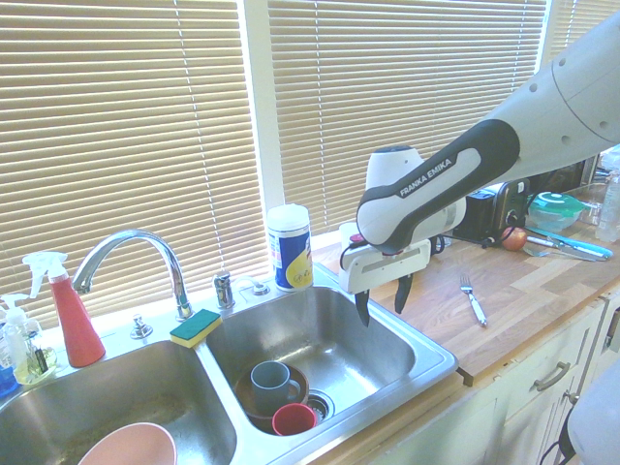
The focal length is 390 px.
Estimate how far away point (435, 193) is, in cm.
47.1
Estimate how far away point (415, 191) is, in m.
0.490
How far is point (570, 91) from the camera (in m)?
0.370
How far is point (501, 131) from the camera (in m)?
0.406
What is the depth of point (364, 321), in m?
0.763
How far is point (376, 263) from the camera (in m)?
0.709
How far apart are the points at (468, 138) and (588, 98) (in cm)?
11.0
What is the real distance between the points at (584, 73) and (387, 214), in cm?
25.6
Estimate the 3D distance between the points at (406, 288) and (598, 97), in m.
0.493
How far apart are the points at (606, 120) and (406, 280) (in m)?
0.465
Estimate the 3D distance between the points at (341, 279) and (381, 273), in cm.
7.8
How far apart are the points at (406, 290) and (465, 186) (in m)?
0.382
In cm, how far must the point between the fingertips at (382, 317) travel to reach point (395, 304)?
4.3
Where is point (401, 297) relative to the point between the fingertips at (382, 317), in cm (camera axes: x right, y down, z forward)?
3.9, -4.1, -0.5
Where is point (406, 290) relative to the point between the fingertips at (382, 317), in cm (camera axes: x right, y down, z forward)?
4.7, -5.7, -0.9
